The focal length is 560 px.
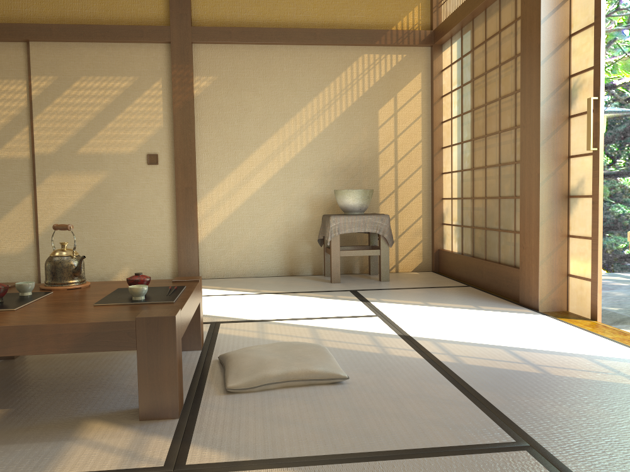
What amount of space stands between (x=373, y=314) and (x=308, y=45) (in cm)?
302

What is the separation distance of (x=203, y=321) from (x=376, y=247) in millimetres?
2215

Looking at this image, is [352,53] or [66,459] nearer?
[66,459]

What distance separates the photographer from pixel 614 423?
5.83 ft

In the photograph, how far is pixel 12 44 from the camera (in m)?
5.10

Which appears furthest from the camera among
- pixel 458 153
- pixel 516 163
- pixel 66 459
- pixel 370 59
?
pixel 370 59

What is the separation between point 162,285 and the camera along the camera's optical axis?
262cm

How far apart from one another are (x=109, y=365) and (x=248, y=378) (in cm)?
77

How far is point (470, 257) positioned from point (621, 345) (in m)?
2.10

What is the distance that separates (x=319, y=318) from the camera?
3.43 metres

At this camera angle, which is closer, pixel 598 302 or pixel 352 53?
pixel 598 302

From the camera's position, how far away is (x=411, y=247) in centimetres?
561

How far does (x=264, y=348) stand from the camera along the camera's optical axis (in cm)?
246

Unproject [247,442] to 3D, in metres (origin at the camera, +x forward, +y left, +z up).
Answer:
(1.68, 0.20, -0.62)

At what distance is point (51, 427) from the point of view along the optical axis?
1.83m

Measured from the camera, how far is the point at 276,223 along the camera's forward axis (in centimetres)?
544

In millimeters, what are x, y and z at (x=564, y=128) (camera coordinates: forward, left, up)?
(3499, -1565, 677)

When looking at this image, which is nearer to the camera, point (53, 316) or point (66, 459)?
point (66, 459)

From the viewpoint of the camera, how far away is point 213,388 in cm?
218

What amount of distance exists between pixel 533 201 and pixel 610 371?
4.96 ft

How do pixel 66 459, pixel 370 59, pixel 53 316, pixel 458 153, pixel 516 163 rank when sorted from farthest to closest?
pixel 370 59 > pixel 458 153 > pixel 516 163 > pixel 53 316 > pixel 66 459

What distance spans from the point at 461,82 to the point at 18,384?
4.18 metres

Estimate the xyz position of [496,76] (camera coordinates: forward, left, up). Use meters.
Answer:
(4.29, -1.39, 1.23)
